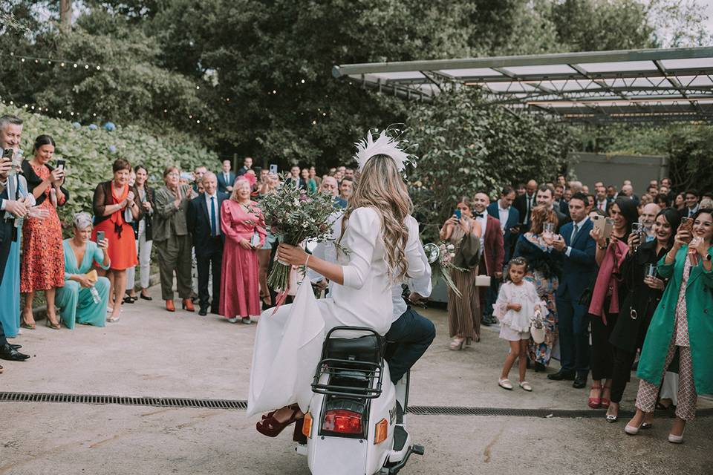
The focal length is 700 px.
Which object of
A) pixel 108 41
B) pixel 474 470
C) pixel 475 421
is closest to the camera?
pixel 474 470

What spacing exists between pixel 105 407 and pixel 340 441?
2.72 metres

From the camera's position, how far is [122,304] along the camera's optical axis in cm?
1012

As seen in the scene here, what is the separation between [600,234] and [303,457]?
3.51m

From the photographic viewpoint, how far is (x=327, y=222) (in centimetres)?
402

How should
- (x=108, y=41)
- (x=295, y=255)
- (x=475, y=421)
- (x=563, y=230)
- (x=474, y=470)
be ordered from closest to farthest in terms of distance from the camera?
(x=295, y=255) → (x=474, y=470) → (x=475, y=421) → (x=563, y=230) → (x=108, y=41)

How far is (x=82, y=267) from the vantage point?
8.62 m

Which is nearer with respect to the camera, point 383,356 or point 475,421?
point 383,356

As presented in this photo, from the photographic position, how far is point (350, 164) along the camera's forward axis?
25.5m

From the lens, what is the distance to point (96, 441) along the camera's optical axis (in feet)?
16.1

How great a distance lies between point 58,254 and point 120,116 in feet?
53.4

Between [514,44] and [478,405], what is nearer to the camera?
[478,405]

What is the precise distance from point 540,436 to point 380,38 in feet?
61.7

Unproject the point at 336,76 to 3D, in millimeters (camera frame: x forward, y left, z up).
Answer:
(14391, 406, 3328)

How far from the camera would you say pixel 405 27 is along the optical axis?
22047 millimetres

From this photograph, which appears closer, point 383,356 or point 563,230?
point 383,356

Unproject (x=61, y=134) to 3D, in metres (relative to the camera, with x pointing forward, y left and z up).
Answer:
(11.91, 5.04, 1.75)

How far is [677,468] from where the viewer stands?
507cm

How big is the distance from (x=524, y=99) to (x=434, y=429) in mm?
12829

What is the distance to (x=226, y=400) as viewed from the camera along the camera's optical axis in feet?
20.1

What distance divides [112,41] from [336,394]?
21.4 m

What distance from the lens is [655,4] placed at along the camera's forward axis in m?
35.8

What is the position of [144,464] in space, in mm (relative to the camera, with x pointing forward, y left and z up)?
(4566, 1386, -1483)
